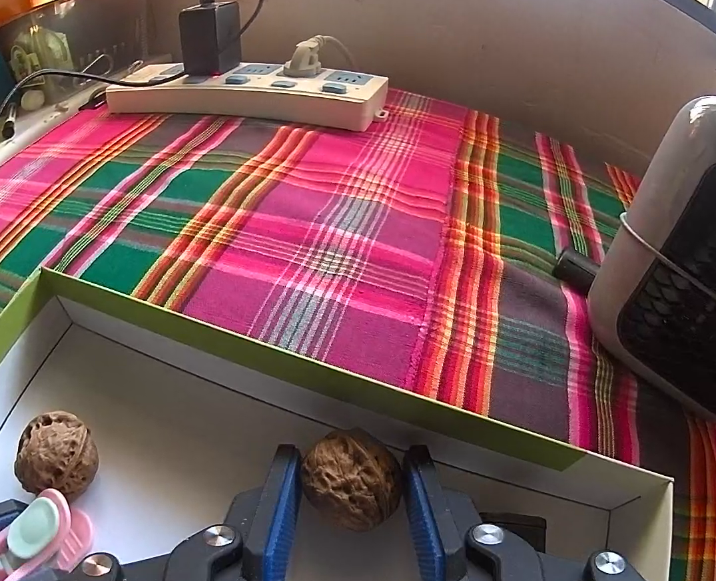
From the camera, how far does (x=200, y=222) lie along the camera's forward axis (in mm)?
200

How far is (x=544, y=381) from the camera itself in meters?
0.15

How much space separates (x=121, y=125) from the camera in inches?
11.63

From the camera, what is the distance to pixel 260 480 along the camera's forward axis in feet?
0.38

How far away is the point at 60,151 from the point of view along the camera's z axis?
266mm

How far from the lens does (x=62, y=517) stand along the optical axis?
81mm

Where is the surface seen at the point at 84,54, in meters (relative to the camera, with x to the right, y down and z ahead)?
(-0.329, -0.313, 0.363)

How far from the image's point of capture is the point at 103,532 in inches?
3.78

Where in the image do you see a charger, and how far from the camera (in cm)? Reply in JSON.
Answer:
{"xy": [210, 39], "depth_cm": 27.7}

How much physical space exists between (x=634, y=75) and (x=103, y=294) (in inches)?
18.52

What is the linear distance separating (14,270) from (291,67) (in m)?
0.25

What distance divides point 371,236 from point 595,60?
1.110 feet

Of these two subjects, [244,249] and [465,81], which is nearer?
[244,249]

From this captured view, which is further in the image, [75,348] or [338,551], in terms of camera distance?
[75,348]

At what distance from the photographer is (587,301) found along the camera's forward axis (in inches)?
6.81

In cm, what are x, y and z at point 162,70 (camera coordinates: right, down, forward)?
(-18.5, -22.3, 32.7)

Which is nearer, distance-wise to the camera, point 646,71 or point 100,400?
point 100,400

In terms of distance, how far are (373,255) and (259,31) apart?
40.2cm
